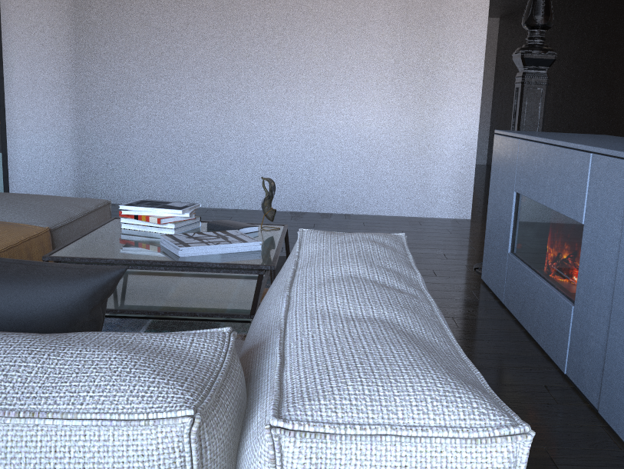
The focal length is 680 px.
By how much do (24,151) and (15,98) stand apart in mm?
436

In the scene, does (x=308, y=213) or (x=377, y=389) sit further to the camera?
(x=308, y=213)

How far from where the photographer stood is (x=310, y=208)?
231 inches

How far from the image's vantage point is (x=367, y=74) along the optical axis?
5.65m

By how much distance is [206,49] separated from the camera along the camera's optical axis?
5.64 meters

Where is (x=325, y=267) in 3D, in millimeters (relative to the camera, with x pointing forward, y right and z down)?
(1247, 26, 60)

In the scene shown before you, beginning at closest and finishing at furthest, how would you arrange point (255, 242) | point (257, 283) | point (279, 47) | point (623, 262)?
point (623, 262) → point (257, 283) → point (255, 242) → point (279, 47)

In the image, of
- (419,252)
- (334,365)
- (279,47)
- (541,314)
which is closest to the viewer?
(334,365)

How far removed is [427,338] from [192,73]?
5.13m

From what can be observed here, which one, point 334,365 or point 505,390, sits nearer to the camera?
point 334,365

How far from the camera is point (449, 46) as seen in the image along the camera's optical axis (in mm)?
5589

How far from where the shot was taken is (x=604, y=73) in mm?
6781

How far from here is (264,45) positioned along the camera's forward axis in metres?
5.62

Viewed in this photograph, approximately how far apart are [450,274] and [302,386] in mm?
3294

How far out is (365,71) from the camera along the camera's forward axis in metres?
5.64

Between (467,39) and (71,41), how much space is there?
3233 millimetres

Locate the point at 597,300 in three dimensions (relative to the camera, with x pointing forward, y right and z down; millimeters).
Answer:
(2191, 937, 215)

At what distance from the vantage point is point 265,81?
5675mm

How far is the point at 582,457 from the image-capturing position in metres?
1.89

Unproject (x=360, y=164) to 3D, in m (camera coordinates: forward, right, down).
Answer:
(5.80, 0.41, -0.59)

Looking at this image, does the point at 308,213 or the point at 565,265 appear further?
the point at 308,213

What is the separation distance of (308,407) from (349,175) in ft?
17.0

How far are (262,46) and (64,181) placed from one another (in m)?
2.03
